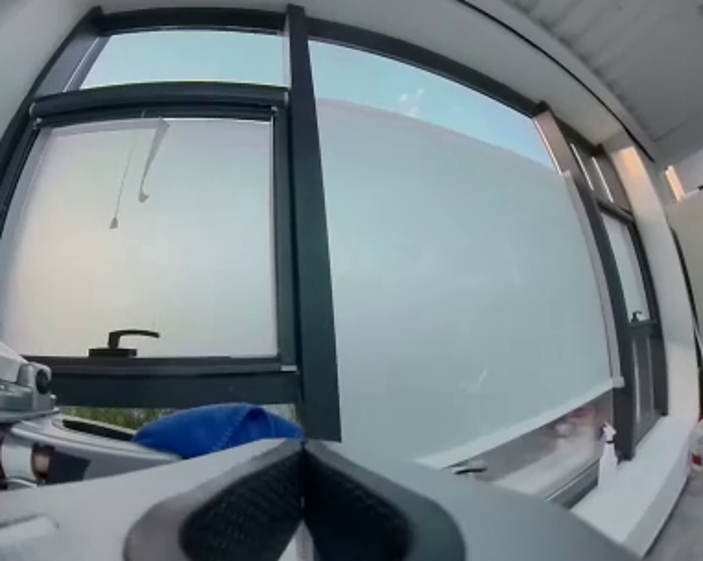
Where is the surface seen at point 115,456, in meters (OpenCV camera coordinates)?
(-0.116, 0.088, 0.093)

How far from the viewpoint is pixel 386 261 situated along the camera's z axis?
2.743 ft

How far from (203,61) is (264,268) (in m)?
0.904

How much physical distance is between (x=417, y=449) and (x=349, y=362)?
1.053 ft

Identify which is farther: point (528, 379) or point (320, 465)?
point (528, 379)

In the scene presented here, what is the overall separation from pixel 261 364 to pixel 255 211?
395 mm

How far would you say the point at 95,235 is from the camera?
0.520 meters

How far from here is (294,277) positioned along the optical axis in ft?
1.987

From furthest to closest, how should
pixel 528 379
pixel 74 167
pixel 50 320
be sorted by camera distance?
1. pixel 528 379
2. pixel 74 167
3. pixel 50 320

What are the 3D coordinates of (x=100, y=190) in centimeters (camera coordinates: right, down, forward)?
(-65.7, -25.8, 55.3)

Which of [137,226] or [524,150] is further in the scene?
[524,150]

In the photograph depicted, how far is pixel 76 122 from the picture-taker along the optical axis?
549mm

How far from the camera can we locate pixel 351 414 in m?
0.665

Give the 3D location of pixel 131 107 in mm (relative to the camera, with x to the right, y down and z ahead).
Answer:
(-626, -536, 607)

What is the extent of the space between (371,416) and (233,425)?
614 millimetres

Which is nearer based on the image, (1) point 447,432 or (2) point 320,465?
(2) point 320,465

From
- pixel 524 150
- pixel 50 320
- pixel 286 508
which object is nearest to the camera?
pixel 286 508

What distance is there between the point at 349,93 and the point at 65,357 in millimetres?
1298

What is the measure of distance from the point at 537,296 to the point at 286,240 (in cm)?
102.8

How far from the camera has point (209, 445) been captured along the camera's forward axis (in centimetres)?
12.8

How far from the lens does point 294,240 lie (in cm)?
62.9

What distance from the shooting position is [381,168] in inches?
37.35

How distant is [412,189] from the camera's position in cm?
96.9
